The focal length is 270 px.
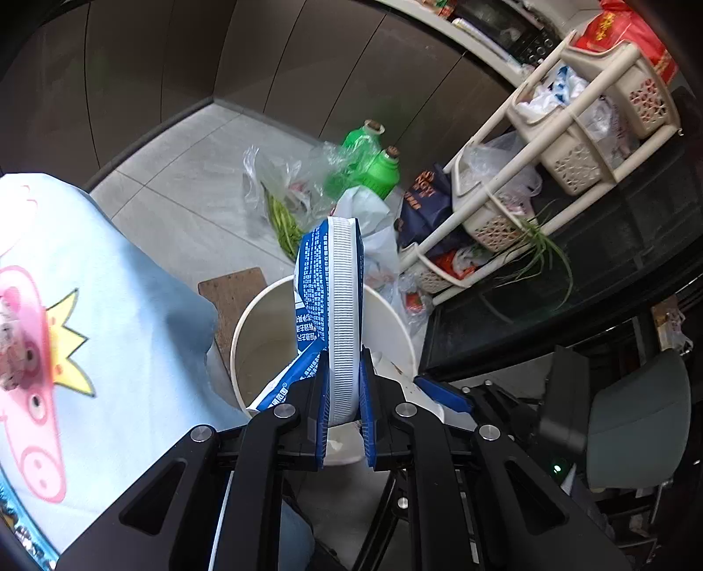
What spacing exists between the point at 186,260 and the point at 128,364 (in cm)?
69.7

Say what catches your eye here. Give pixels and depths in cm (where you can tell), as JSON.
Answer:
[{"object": "white basket rack", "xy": [548, 145], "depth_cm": 37.0}, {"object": "white trash bin", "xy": [259, 325], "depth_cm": 26.9}, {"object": "dark chair", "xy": [636, 417]}, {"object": "light blue cloth", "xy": [123, 351], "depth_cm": 10.3}]

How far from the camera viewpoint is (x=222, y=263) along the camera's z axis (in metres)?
0.737

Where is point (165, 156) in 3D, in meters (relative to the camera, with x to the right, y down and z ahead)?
(-0.699, -0.543, 0.778)

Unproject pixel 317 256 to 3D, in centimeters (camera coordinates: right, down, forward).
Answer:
(-1.2, -1.7, 11.7)

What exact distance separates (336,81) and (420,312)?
0.942 metres

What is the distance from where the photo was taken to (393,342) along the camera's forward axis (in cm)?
31.5

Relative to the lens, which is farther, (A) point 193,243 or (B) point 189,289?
(A) point 193,243

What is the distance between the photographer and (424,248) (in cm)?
73.2

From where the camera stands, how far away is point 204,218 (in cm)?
76.4

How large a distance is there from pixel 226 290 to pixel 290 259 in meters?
0.378

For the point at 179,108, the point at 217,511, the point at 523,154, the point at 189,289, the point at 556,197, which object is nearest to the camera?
the point at 217,511

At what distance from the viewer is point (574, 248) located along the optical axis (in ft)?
1.574

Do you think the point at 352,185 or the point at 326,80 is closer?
the point at 352,185

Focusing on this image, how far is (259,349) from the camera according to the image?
0.913 feet

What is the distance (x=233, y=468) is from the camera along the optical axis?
62 mm

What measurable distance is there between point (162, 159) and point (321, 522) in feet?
4.377

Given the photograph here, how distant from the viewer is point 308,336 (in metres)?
0.131
